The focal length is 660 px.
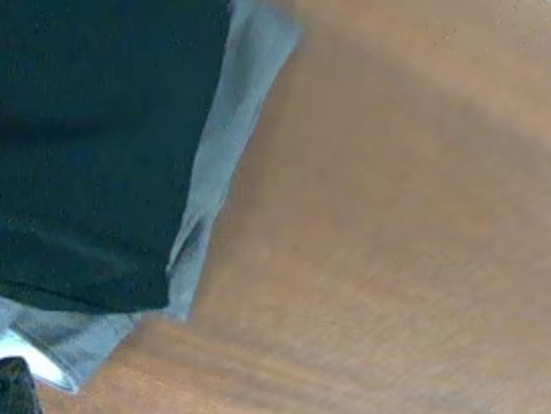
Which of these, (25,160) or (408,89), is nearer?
(25,160)

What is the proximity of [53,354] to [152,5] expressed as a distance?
19.9cm

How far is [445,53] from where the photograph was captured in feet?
1.726

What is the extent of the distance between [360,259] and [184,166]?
16.7 cm

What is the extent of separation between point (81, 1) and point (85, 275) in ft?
0.469

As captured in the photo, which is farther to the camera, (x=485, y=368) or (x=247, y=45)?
(x=485, y=368)

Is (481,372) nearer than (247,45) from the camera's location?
No

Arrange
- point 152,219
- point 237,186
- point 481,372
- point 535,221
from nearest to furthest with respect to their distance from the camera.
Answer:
point 152,219
point 237,186
point 481,372
point 535,221

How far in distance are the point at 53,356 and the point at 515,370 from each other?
33.3 cm

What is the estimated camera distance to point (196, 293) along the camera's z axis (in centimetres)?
44.5

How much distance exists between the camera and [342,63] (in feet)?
1.636

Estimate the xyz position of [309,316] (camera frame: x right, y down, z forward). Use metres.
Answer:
(0.025, 0.075, 0.463)

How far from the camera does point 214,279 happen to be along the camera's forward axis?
45.0 centimetres

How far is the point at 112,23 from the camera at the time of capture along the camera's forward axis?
0.361 metres

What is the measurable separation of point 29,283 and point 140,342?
0.399 ft

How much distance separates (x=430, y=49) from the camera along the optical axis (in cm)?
52.3

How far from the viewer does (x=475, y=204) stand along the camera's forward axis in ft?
1.683

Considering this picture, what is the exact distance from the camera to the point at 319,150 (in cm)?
48.3

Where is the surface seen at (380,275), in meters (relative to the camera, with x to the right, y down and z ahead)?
(0.078, 0.050, 0.482)

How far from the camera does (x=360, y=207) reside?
1.593 feet

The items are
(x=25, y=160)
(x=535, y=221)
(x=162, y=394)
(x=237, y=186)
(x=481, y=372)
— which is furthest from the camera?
(x=535, y=221)

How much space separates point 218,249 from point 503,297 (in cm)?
22.8

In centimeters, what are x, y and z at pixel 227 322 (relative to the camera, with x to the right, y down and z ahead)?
(-3.0, 7.5, 44.8)
